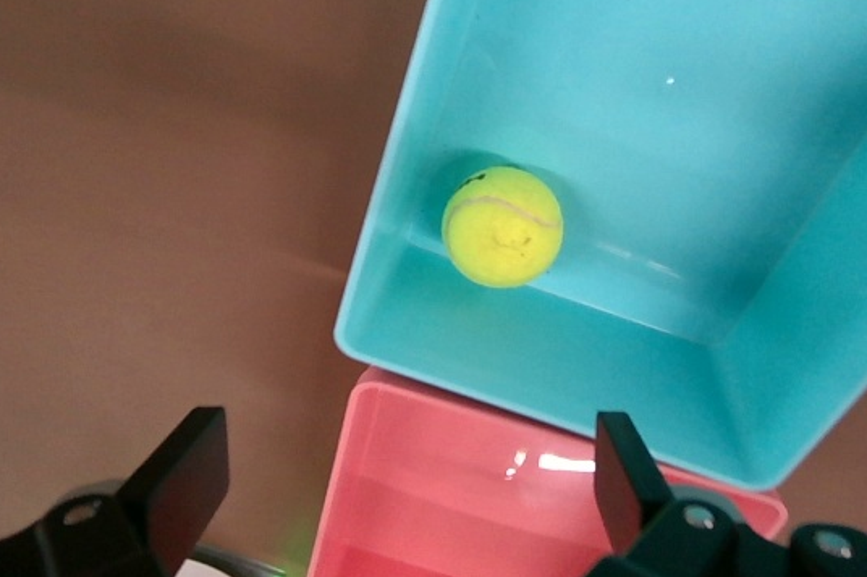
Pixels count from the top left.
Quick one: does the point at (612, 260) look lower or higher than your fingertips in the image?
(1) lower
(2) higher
(2) higher
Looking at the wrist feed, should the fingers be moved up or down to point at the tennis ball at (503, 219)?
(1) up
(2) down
(1) up
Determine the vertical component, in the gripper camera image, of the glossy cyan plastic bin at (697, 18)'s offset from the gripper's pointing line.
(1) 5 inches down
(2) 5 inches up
(2) 5 inches up
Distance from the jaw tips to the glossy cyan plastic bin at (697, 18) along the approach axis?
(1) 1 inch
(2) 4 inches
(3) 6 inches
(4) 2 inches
(3) 6 inches
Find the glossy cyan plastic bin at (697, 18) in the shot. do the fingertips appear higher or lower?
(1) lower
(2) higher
(1) lower
